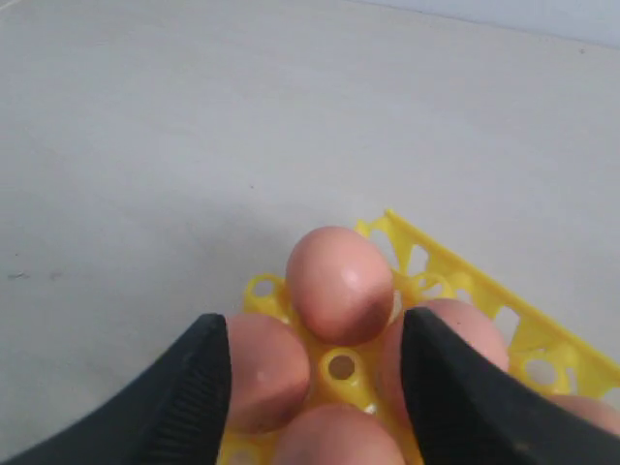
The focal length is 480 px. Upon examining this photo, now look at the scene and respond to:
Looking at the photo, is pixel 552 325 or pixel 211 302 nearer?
pixel 552 325

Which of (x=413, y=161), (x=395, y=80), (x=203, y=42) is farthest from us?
(x=203, y=42)

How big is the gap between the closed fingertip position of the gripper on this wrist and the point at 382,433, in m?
0.046

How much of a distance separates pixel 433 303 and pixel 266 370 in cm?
6.1

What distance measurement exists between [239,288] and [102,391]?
0.277ft

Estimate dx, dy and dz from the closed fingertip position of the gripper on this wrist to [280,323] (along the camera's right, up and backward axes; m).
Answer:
(-0.012, -0.007, -0.055)

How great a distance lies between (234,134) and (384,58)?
13.6 cm

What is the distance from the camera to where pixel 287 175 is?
31.7 cm

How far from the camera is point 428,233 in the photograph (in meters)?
0.270

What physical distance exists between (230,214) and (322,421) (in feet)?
0.584

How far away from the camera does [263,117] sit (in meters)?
0.359

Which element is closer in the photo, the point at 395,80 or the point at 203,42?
the point at 395,80

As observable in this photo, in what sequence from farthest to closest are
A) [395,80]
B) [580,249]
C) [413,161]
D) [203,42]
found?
[203,42], [395,80], [413,161], [580,249]

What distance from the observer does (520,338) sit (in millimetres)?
200

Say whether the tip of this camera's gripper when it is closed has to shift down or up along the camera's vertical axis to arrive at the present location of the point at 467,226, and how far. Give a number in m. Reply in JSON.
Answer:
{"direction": "up", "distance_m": 0.026}

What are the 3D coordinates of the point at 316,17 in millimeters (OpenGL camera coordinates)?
(7, 179, -440)

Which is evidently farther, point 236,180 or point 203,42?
point 203,42

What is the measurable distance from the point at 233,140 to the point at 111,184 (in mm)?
90

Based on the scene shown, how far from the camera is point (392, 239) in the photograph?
23.9 centimetres

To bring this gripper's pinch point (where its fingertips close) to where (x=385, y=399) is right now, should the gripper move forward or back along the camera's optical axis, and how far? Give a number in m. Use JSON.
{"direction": "forward", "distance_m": 0.047}

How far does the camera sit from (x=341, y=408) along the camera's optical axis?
0.151m

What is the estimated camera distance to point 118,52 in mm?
453

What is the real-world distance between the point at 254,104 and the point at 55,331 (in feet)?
0.683

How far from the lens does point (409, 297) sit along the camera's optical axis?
0.194 metres

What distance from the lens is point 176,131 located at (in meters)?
0.365

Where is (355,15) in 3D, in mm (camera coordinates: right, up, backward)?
(42, 177, -432)

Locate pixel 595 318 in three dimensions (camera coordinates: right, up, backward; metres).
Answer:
(0.135, -0.049, -0.227)
